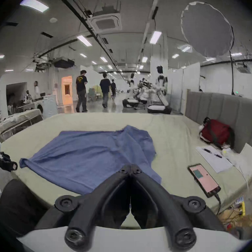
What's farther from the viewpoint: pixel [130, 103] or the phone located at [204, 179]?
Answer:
pixel [130, 103]
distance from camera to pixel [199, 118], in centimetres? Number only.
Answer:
77.0
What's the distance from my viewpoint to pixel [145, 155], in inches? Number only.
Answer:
15.7
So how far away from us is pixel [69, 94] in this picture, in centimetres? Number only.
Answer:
645.1
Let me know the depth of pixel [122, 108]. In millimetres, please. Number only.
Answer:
4108
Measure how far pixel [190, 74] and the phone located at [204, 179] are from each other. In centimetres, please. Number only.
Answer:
320.6
